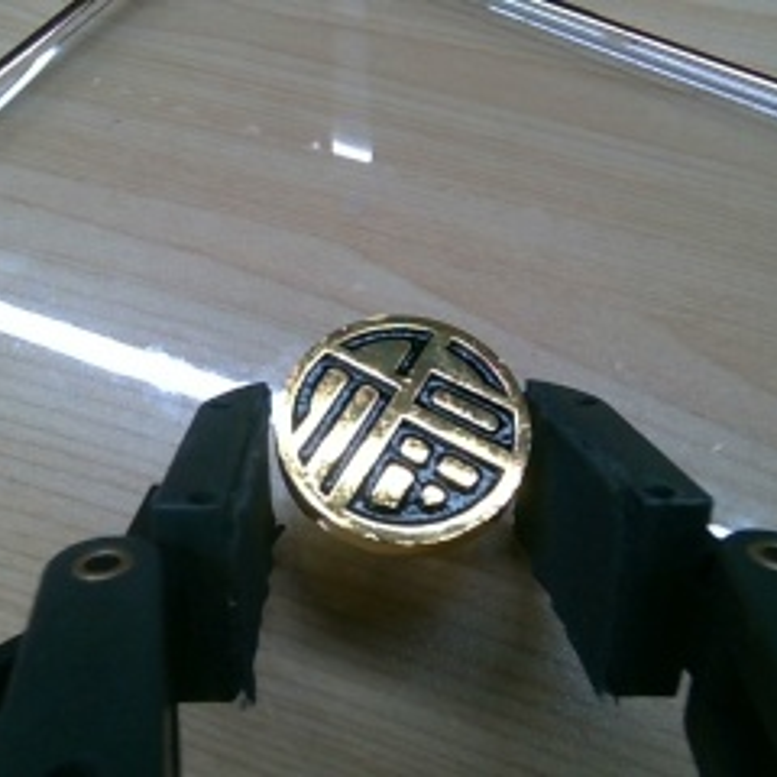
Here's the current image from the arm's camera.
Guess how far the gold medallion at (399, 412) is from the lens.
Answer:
Approximately 8.5 cm
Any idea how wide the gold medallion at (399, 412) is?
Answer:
Approximately 3.0 cm
